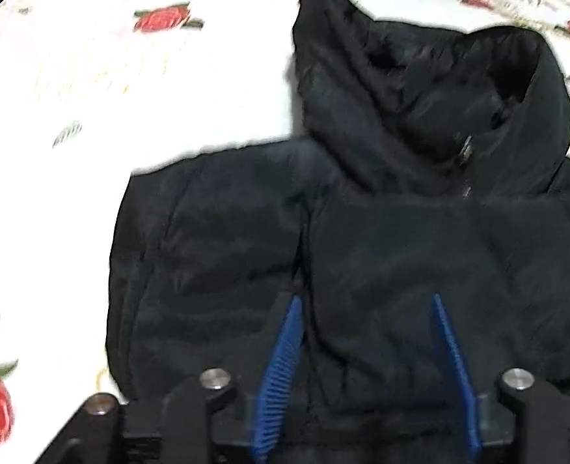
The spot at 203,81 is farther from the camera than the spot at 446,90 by 7.8 cm.
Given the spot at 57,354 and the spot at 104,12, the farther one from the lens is the spot at 104,12.
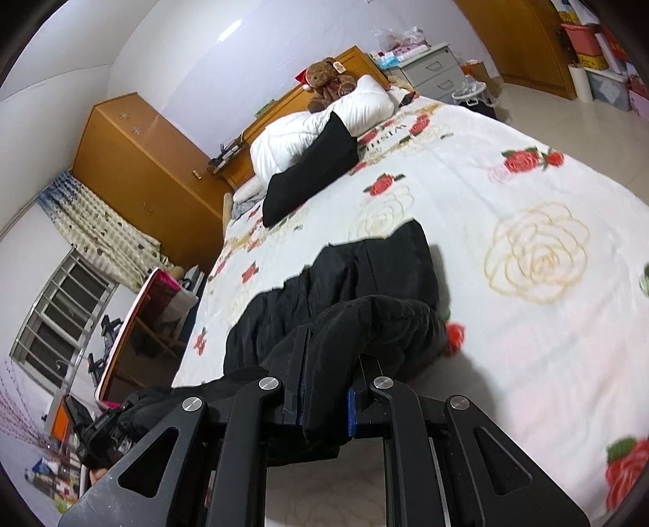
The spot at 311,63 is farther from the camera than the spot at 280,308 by 89.2 cm.
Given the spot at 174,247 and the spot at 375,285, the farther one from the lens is the spot at 174,247.
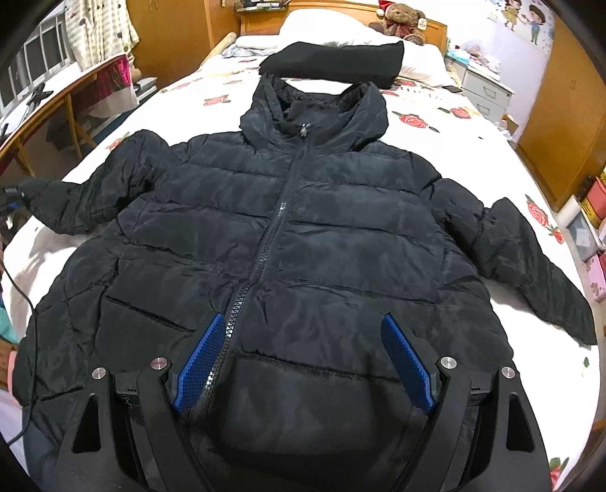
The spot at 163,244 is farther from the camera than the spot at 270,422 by 10.5 cm.
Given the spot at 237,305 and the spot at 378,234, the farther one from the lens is the spot at 378,234.
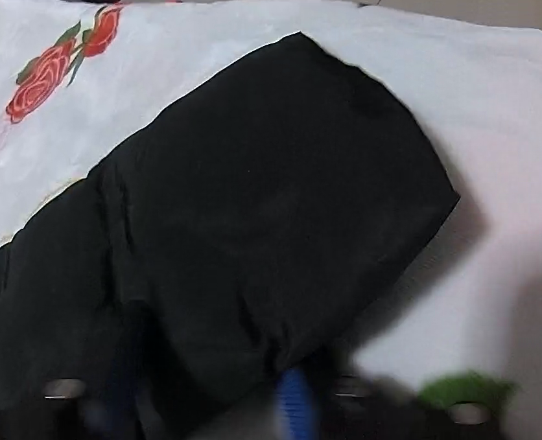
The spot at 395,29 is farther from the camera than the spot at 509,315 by 5.7 cm.
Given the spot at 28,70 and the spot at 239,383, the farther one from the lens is the spot at 28,70.
